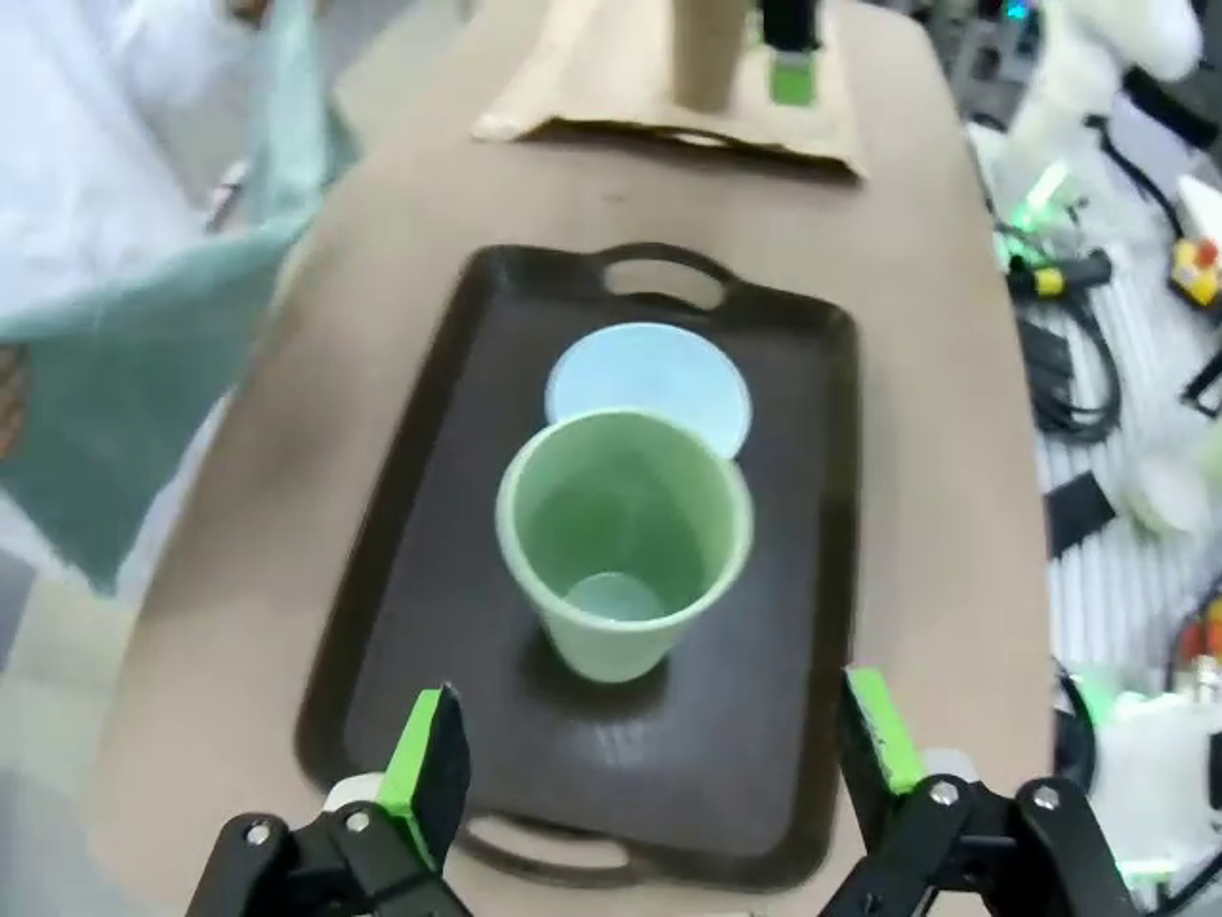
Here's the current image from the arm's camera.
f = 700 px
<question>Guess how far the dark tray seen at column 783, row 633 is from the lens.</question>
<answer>I'd estimate 389 mm.</answer>
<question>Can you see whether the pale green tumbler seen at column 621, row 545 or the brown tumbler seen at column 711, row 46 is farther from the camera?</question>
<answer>The brown tumbler is more distant.</answer>
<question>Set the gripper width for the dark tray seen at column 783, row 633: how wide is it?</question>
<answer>287 mm wide.</answer>
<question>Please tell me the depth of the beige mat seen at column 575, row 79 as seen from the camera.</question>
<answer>That's 633 mm.</answer>
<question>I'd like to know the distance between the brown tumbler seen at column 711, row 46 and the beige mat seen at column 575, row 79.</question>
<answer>Straight line: 157 mm.</answer>
